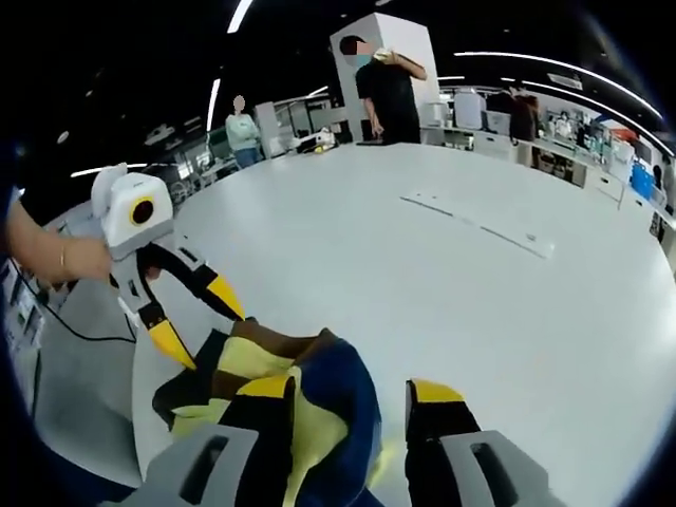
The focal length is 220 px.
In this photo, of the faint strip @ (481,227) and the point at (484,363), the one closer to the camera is the point at (484,363).
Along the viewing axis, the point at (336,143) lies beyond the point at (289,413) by 111.3 cm.
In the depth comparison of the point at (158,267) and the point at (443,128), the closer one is the point at (158,267).
